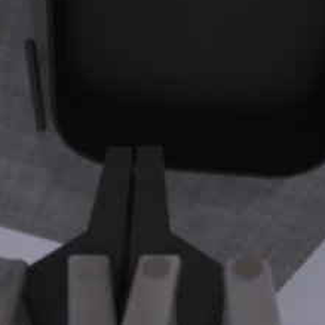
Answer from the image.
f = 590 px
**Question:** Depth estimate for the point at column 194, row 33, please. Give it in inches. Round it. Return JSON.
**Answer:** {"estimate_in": 10}

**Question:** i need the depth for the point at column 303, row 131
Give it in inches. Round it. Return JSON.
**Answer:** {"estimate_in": 11}

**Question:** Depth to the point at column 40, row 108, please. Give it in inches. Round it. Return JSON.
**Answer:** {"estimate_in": 11}

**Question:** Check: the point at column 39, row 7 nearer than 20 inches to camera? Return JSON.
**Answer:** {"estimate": true}

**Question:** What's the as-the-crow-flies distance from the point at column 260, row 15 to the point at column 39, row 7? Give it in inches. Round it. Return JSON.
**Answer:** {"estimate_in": 4}

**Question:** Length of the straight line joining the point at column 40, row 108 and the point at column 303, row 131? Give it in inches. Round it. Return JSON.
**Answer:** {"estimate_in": 5}

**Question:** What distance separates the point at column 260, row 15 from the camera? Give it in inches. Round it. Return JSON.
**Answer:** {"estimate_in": 9}

